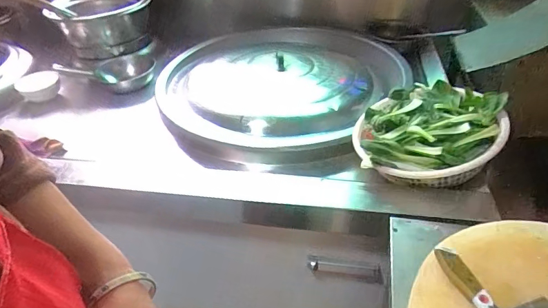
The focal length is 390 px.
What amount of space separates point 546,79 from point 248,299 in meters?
0.937

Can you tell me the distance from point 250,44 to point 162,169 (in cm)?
55.7

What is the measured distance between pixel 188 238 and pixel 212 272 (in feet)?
0.454

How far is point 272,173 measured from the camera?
95.2cm

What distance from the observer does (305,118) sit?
1053 mm

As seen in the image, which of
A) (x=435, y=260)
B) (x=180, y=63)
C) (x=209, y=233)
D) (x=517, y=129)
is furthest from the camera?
(x=180, y=63)

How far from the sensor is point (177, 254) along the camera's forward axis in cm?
97.9

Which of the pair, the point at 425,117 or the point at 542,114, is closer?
the point at 425,117

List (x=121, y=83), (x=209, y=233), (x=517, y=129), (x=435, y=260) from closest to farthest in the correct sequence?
(x=435, y=260)
(x=209, y=233)
(x=517, y=129)
(x=121, y=83)

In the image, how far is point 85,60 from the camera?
1.413 metres

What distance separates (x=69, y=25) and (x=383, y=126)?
1.116 metres

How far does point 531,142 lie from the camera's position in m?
1.032

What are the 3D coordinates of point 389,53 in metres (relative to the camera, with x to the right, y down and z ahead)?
(0.406, -0.354, 1.363)

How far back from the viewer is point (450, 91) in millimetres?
922

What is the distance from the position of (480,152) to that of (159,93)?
0.920 m

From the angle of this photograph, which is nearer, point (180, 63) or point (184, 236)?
point (184, 236)

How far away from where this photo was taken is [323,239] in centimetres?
86.5

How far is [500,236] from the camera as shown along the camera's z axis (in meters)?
0.629

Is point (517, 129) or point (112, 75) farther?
point (112, 75)

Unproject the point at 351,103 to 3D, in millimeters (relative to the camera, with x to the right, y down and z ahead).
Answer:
(226, -147, 1133)

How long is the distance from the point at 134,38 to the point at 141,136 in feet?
1.359

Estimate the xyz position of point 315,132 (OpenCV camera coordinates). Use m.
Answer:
(0.112, -0.058, 1.044)

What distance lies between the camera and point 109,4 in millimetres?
1463
